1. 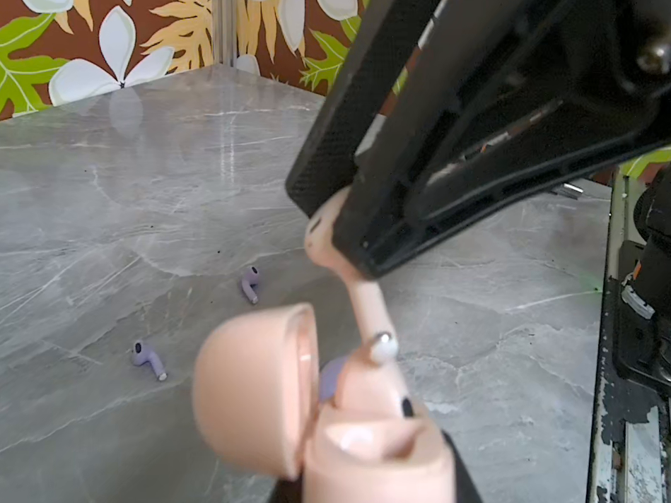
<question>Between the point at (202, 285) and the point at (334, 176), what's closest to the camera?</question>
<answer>point at (334, 176)</answer>
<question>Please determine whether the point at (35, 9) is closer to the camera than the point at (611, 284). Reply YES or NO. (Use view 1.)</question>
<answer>NO.</answer>
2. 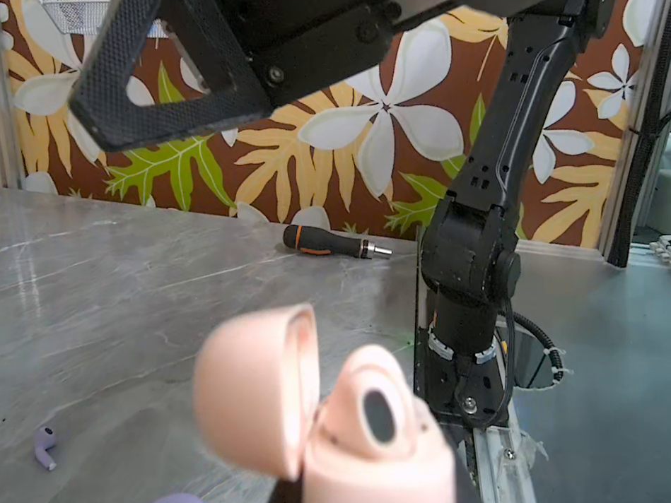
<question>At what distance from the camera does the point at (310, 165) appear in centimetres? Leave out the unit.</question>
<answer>78.0</answer>
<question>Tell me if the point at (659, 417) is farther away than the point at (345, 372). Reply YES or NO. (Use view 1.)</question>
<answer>YES.</answer>
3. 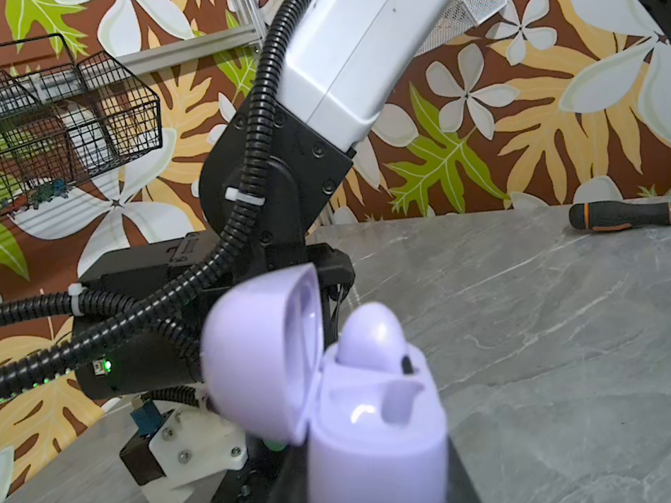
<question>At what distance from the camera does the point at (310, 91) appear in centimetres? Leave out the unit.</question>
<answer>20.3</answer>
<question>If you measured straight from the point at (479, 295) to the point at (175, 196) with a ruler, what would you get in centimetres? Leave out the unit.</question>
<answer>50.5</answer>
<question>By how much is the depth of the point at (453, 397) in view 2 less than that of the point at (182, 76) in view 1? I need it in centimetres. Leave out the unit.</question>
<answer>36.8</answer>
